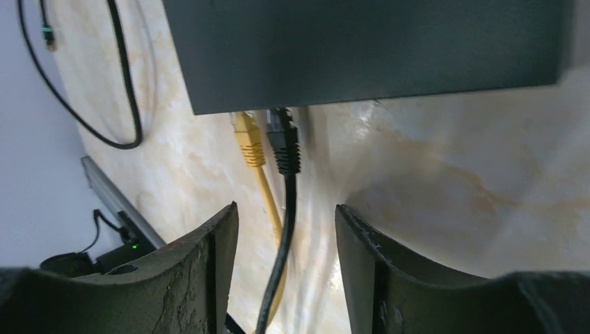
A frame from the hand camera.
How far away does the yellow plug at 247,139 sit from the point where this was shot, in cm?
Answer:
approximately 16.0 centimetres
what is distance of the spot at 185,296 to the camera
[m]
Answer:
approximately 0.075 metres
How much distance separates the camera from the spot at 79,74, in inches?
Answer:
approximately 16.5 inches
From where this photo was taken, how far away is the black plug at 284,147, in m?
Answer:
approximately 0.139 metres
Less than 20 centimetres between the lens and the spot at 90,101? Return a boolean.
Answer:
false
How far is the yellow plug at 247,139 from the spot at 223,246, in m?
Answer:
approximately 0.065 metres
